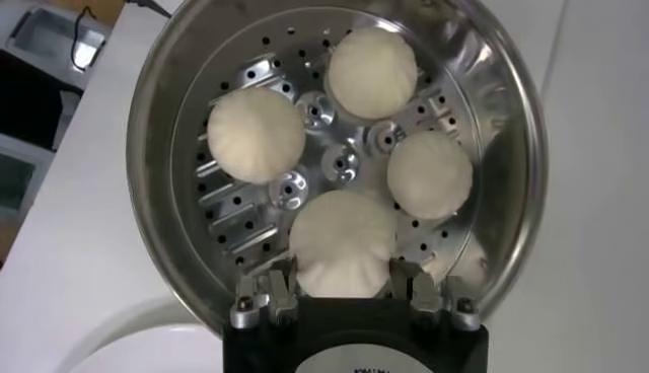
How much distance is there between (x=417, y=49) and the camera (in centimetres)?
31.5

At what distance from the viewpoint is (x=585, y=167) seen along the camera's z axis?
52.3 centimetres

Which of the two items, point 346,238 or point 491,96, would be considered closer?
point 346,238

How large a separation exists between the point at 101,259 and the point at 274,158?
0.282 meters

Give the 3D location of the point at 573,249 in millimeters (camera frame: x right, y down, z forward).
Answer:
(376, 95, 504)

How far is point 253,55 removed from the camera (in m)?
0.287

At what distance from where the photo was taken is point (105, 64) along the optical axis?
407 millimetres

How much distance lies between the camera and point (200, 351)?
0.378 m

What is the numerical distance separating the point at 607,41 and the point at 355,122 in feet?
1.823

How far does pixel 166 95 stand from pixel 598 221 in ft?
2.034

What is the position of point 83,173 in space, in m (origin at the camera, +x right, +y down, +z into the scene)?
(-0.290, -0.017, 0.390)

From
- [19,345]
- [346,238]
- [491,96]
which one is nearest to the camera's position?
[346,238]

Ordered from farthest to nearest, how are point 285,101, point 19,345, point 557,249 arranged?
point 557,249
point 19,345
point 285,101

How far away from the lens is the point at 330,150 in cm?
29.3

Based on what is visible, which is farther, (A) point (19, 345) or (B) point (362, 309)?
(A) point (19, 345)

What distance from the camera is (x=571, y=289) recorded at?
49.6 centimetres

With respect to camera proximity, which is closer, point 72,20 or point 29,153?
point 29,153

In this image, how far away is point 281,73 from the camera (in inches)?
11.45

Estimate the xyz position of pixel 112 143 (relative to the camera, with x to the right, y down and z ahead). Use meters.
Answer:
(-0.261, -0.054, 0.398)

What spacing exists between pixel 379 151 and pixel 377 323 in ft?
0.599

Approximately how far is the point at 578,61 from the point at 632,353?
0.465 m

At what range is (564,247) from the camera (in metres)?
0.502

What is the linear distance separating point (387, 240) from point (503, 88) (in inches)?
6.33
